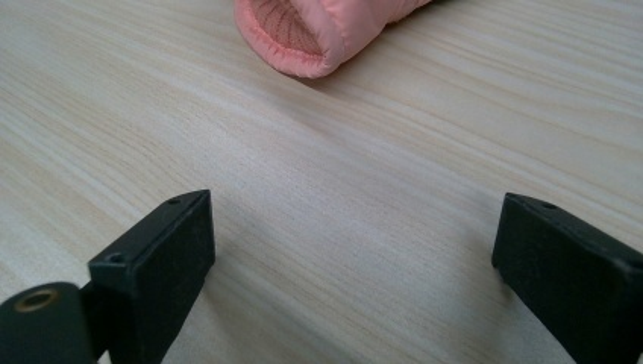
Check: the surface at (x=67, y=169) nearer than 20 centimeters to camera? Yes
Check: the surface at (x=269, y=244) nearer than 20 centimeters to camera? Yes
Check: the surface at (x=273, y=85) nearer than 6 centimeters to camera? No
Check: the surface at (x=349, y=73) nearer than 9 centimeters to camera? No
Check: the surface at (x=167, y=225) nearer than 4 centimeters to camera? No
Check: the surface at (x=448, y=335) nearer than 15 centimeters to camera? Yes
